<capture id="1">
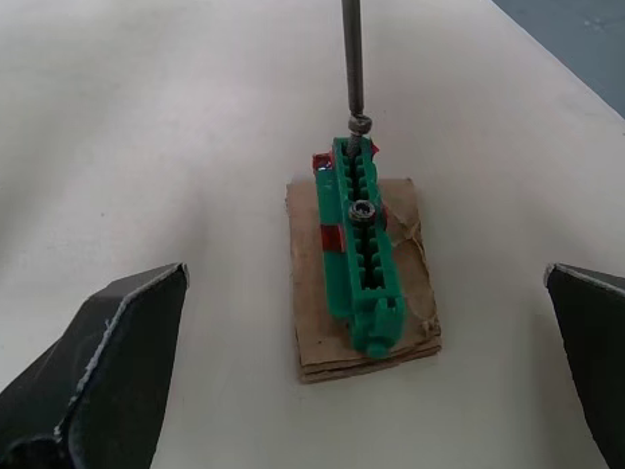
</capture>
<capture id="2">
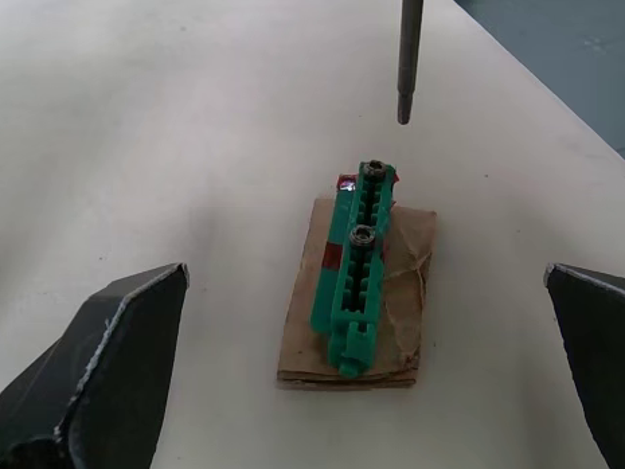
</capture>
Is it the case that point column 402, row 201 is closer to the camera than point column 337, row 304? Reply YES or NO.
NO.

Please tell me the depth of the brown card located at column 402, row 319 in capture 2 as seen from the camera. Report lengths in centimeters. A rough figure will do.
About 11 cm.

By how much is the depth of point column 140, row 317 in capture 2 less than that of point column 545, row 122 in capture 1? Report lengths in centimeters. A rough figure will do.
7 cm.

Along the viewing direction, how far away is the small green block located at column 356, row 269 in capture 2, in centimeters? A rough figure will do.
About 11 cm.

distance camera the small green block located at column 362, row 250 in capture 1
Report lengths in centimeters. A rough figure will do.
About 10 cm.

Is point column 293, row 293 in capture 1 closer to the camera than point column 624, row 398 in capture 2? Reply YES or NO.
NO.

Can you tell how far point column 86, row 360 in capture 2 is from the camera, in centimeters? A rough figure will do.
About 6 cm.

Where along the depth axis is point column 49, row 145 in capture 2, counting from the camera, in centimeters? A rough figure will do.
About 16 cm.

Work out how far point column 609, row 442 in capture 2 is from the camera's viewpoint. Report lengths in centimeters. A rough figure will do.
About 8 cm.

